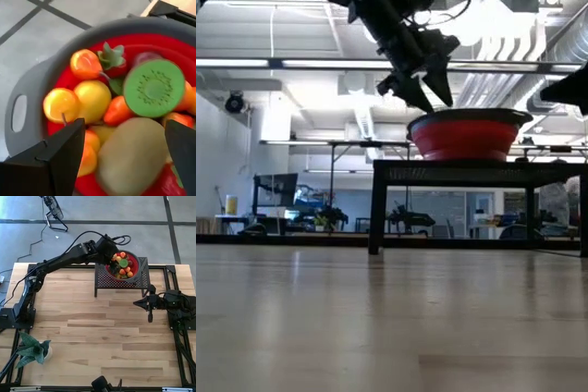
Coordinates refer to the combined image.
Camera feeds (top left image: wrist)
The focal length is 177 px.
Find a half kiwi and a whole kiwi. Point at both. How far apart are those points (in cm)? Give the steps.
Half kiwi: pixel (153, 89), depth ≈ 14.3 cm
Whole kiwi: pixel (131, 149), depth ≈ 12.9 cm
Offset in the image plane ≈ 4.9 cm
Depth offset = 14.3 - 12.9 = 1.4 cm
Total distance = sqrt(offset in the image plane^2 + depth offset^2) = sqrt(4.9^2 + 1.4^2) = 5.1 cm
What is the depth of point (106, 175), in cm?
12.9
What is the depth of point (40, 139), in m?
0.141
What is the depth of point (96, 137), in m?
0.157
